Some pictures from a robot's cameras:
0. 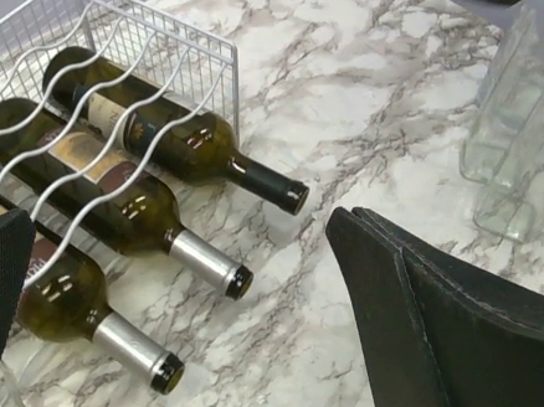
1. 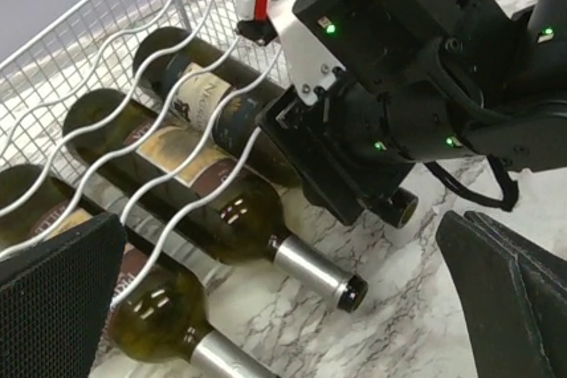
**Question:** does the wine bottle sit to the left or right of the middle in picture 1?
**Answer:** left

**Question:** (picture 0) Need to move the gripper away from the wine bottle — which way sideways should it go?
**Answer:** right

